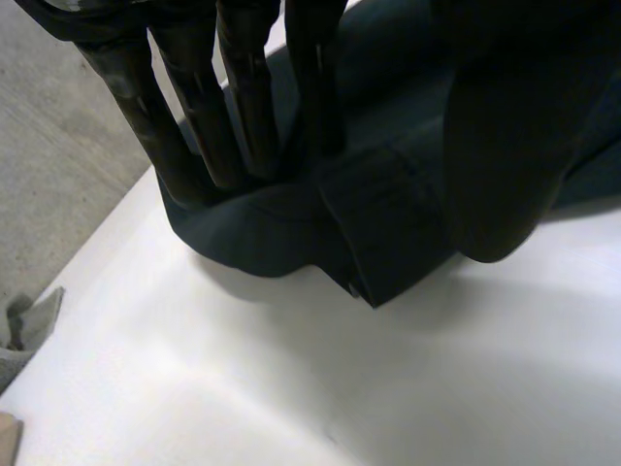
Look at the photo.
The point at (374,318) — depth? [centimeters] ~15.5 cm
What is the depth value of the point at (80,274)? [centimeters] ~44.9 cm
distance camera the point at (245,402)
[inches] ~6.5 in
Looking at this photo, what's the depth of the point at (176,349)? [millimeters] ~222 mm
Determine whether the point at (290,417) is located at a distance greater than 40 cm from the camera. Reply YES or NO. NO
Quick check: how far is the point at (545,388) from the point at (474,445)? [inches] ~1.0 in
